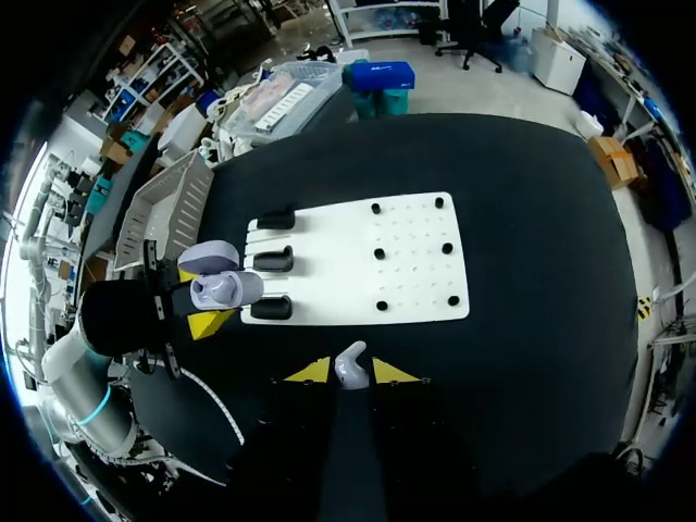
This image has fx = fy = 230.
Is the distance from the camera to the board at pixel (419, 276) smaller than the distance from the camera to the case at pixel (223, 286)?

no

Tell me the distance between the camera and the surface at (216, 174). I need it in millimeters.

409 mm

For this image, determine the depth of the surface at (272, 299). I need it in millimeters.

256 mm

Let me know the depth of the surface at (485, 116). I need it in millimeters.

288 mm

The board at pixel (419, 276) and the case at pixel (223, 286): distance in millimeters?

203 mm

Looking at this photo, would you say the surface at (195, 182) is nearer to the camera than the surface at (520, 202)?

no

